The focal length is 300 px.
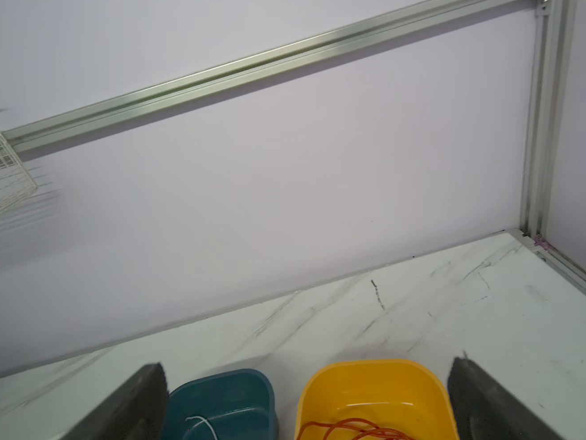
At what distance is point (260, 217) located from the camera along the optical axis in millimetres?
549

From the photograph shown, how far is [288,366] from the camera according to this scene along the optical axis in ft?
1.550

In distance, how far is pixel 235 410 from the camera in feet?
1.416

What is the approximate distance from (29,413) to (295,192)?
1.901ft

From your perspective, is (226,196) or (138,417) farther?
(226,196)

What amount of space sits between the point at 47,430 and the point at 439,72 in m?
0.815

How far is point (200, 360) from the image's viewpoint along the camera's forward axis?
1.739 ft

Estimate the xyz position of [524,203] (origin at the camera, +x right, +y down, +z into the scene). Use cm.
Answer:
(44.8, -3.1, 56.4)

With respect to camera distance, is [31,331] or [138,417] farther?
[31,331]

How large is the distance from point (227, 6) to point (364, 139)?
269 mm

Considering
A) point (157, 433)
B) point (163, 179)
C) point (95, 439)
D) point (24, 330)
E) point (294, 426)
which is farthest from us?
point (24, 330)

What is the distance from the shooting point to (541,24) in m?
0.417

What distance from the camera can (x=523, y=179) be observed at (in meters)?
0.544

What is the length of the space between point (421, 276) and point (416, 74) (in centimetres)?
32.0

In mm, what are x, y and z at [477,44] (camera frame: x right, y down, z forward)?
(279, -248, 431)

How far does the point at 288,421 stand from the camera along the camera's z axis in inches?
16.09

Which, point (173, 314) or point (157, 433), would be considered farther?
point (173, 314)

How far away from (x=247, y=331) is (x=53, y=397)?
1.168ft

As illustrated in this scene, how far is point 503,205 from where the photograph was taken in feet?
1.864

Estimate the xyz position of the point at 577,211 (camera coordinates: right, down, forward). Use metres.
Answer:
(0.472, -0.013, 0.480)

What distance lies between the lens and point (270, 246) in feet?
1.906

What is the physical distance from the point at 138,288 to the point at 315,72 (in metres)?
0.502

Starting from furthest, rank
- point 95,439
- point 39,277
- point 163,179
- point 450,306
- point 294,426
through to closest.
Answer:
1. point 39,277
2. point 163,179
3. point 450,306
4. point 294,426
5. point 95,439
